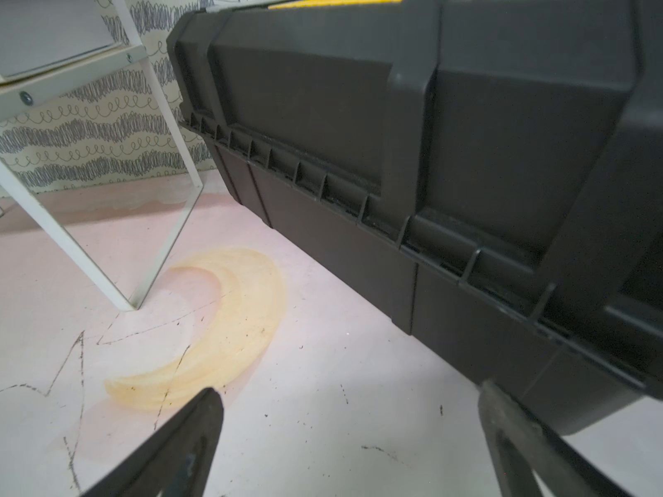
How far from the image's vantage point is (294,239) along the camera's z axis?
28.0 cm

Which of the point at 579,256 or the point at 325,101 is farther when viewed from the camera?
the point at 325,101

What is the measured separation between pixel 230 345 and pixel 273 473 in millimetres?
91

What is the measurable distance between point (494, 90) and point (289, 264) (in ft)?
0.73

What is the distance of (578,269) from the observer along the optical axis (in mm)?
81

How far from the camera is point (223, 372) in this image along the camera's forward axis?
208 millimetres

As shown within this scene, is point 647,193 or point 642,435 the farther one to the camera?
point 642,435

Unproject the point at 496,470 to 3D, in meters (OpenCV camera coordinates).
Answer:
(0.052, 0.064, 0.085)

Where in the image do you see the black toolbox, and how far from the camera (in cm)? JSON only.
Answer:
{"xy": [427, 172], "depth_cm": 11.2}

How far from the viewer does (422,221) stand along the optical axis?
0.392ft

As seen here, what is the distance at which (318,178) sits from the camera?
0.17 m

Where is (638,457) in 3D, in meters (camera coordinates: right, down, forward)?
(0.162, 0.102, 0.138)

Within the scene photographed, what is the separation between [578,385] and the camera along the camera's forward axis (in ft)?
0.35

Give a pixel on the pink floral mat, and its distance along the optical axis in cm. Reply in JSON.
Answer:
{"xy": [341, 430], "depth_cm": 17.0}

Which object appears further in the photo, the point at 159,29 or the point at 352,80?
the point at 159,29

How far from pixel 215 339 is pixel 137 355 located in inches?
2.37

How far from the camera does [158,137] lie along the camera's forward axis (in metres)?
0.46

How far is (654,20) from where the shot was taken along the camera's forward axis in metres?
0.06

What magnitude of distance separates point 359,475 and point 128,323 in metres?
0.22
